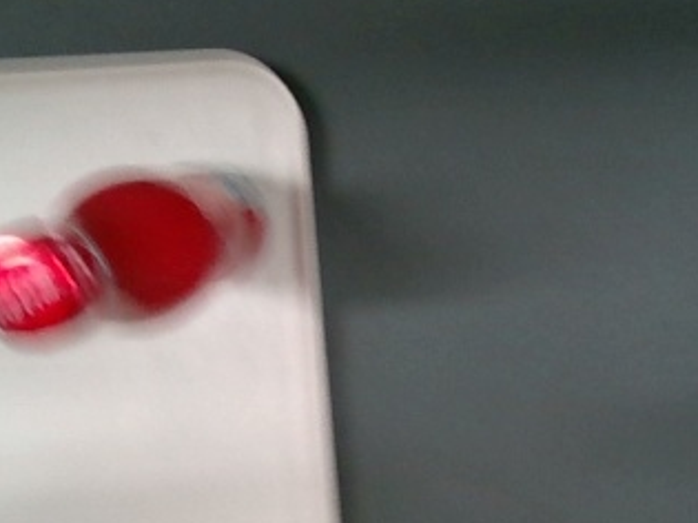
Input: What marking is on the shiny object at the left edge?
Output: It has pale, blurry streaks that look like lettering on a bright red surface.
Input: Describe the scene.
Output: A pale tray with a raised rim sits on a dark grey surface, filling the left part of the view. A blurry object with shiny and deep red parts lies across it, reaching the left edge of the photo. The right side of the surface is empty apart from soft shadows.
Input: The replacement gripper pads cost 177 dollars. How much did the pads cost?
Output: 177 dollars
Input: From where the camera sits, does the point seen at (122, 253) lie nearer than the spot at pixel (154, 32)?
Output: yes
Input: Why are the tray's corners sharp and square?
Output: They aren't; the visible corner is rounded.
